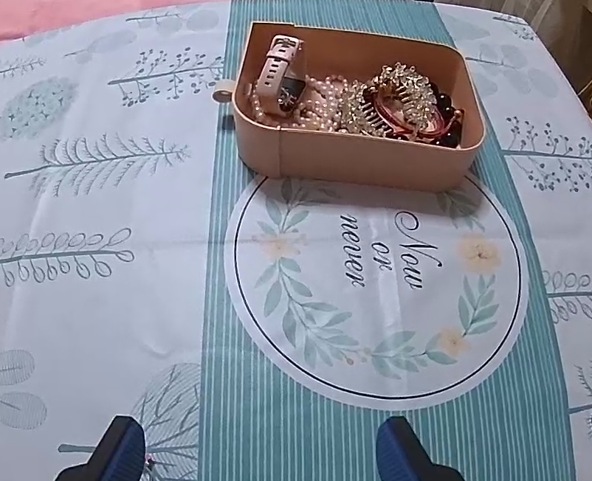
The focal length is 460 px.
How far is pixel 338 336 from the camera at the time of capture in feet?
0.86

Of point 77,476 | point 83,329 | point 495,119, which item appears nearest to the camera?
point 77,476

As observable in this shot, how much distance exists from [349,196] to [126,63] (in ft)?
0.84

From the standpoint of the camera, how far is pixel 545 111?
383mm

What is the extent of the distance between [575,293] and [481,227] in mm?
86

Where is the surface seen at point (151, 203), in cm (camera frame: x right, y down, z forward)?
(-10.0, -2.7, 30.8)

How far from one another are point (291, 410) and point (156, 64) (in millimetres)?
330

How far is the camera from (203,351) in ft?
0.83

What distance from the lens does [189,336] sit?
0.848 ft

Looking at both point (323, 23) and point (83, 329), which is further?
point (323, 23)

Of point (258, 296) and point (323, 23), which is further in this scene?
point (323, 23)

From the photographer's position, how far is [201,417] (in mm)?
234

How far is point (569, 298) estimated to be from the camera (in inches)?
11.07

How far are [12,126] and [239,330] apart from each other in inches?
11.71

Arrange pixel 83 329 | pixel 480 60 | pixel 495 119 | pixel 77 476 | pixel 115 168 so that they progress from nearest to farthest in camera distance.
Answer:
pixel 77 476
pixel 83 329
pixel 115 168
pixel 495 119
pixel 480 60

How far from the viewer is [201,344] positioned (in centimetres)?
25.6

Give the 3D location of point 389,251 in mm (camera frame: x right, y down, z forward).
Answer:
(61, 7, 293)

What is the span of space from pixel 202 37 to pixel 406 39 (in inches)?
7.80

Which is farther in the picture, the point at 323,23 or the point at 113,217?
the point at 323,23

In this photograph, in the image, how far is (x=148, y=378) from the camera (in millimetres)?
244

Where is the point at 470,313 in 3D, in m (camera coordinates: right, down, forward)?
(0.112, 0.044, 0.273)

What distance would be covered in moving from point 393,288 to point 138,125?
0.778ft

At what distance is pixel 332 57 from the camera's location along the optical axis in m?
0.37
